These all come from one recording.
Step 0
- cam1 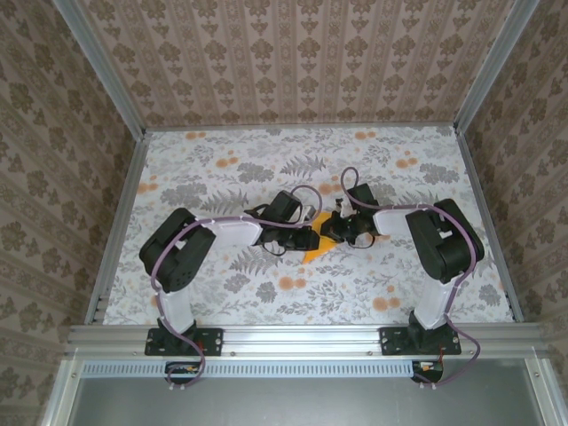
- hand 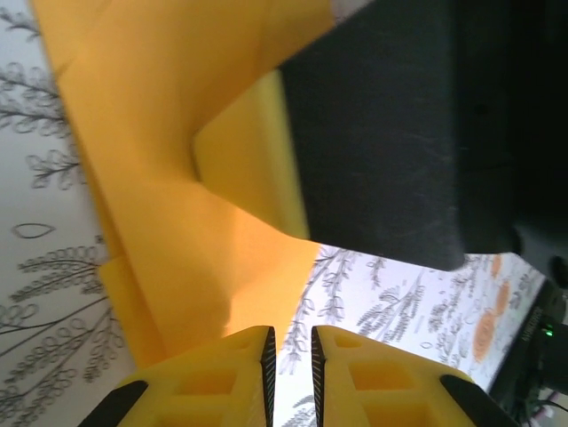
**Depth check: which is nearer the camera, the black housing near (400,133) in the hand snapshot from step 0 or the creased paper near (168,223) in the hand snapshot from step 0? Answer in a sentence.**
Out of the black housing near (400,133) in the hand snapshot from step 0 and the creased paper near (168,223) in the hand snapshot from step 0, closest to the camera is the black housing.

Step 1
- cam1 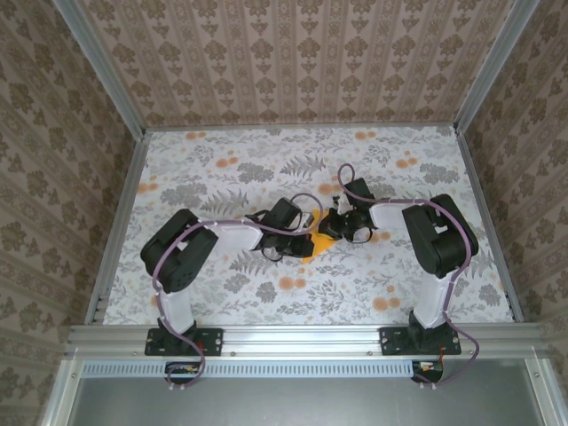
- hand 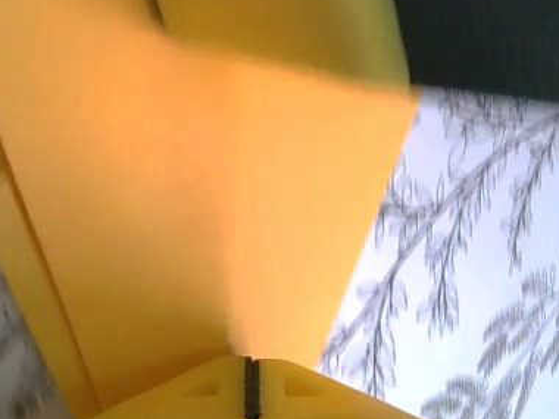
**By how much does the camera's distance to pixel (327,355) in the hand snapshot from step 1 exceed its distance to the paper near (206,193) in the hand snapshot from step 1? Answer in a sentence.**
Subtracting the depth of the paper near (206,193) in the hand snapshot from step 1 from that of pixel (327,355) in the hand snapshot from step 1 gives 22 mm.

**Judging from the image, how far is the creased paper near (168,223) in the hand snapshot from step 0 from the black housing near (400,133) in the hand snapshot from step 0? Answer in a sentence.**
The distance of the creased paper near (168,223) in the hand snapshot from step 0 from the black housing near (400,133) in the hand snapshot from step 0 is about 64 mm.

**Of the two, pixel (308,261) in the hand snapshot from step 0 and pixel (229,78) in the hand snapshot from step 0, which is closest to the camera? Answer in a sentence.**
Between pixel (229,78) in the hand snapshot from step 0 and pixel (308,261) in the hand snapshot from step 0, the nearer to the camera turns out to be pixel (229,78) in the hand snapshot from step 0.

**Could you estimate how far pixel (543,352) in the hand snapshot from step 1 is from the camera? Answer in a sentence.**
Pixel (543,352) in the hand snapshot from step 1 lies at roughly 163 mm from the camera.

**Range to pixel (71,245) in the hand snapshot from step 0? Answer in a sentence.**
The image puts pixel (71,245) in the hand snapshot from step 0 at a depth of 81 mm.

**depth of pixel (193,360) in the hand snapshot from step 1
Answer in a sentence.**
From where the picture was taken, pixel (193,360) in the hand snapshot from step 1 is about 91 mm away.

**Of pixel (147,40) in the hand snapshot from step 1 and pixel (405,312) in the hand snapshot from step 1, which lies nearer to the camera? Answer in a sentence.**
Of pixel (147,40) in the hand snapshot from step 1 and pixel (405,312) in the hand snapshot from step 1, nearest the camera position is pixel (147,40) in the hand snapshot from step 1.

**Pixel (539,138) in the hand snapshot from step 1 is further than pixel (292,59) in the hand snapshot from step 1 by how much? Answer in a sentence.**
The distance from the camera to pixel (539,138) in the hand snapshot from step 1 minus the distance to pixel (292,59) in the hand snapshot from step 1 comes out to 87 mm.

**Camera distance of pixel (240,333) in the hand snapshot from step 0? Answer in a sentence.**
Measured from the camera, pixel (240,333) in the hand snapshot from step 0 is 84 mm away.

